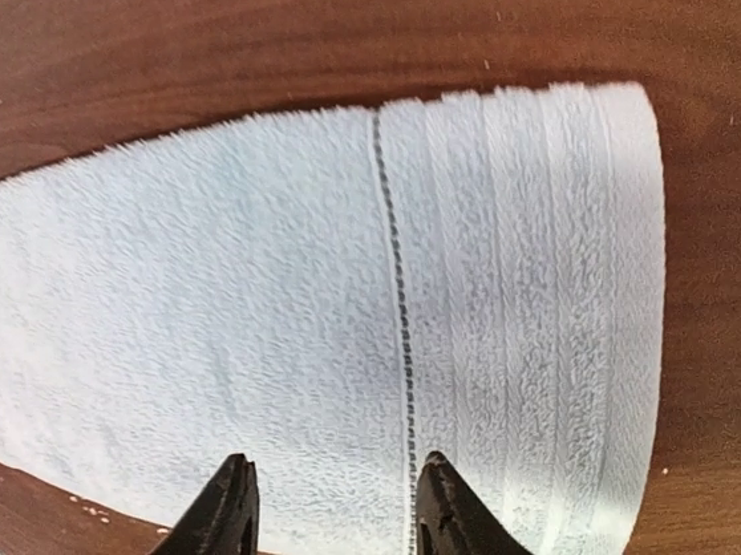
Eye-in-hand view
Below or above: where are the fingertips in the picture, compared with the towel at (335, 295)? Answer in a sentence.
In the picture, the fingertips are below the towel at (335, 295).
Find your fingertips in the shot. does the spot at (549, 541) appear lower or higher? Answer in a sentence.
The spot at (549, 541) is lower in the shot.
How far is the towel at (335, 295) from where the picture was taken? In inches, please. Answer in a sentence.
The camera sees the towel at a depth of 5.3 in.
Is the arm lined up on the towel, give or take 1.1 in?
Yes.
